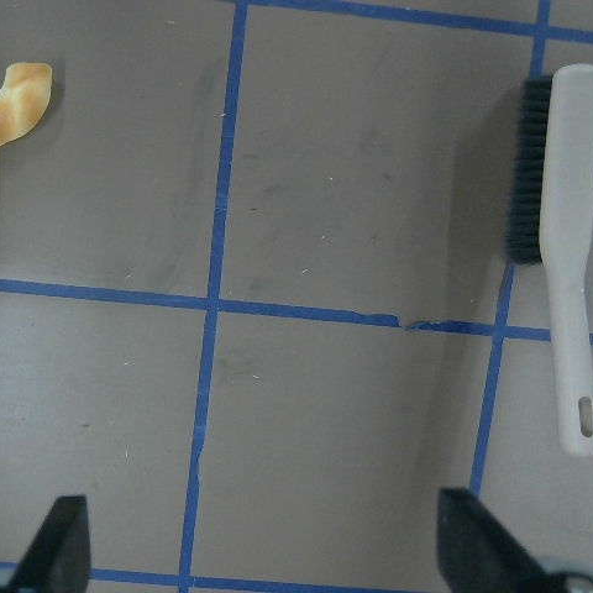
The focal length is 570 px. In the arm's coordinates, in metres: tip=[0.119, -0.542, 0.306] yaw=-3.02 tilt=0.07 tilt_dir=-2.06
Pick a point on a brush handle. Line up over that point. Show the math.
Brush handle: pixel (580, 83)
Going straight down, the gripper lands at: (219, 353)
Gap right in the image ≈ 0.265 m
Gap up in the image ≈ 0.196 m
Image right, in the arm's axes = (cos(yaw), sin(yaw)) = (cos(-3.02), sin(-3.02)) = (-0.993, -0.121)
Image up, in the arm's axes = (-sin(yaw), cos(yaw)) = (0.121, -0.993)
Move = gap right * image right + gap up * image up = 0.265 * (-0.993, -0.121) + 0.196 * (0.121, -0.993) = (-0.239, -0.227) m
Target = tip + move = (0.119, -0.542) + (-0.239, -0.227) = (-0.120, -0.769) m
Distance to move = sqrt((-0.239)^2 + (-0.227)^2) = 0.330 m
Lined up to begin with (within 0.02 m)? 0.330 >= 0.02, so no
